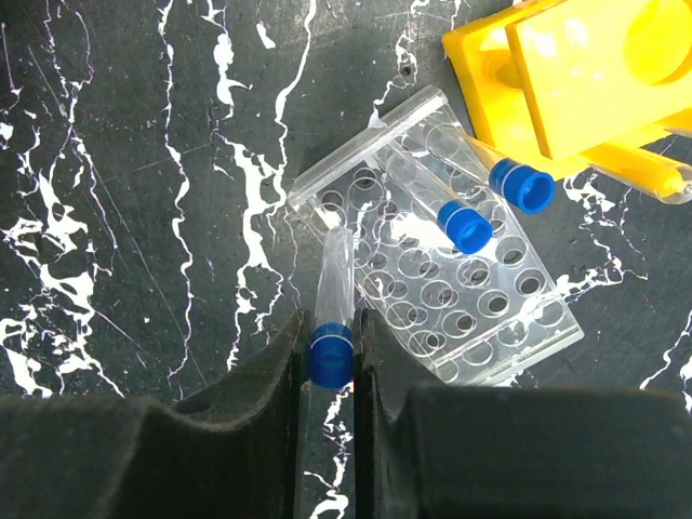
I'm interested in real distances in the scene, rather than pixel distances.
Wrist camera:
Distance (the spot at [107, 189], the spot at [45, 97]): 0.046 metres
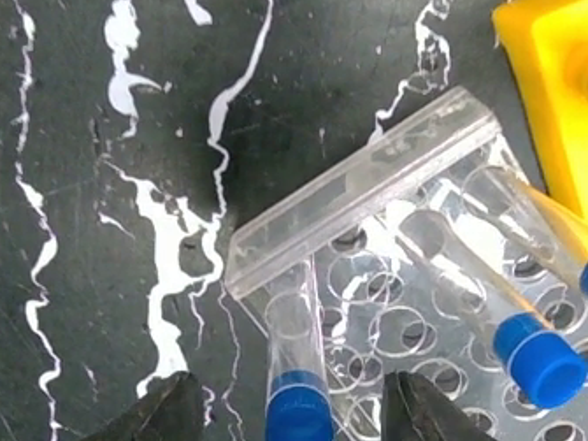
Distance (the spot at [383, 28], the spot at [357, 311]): 0.074 metres
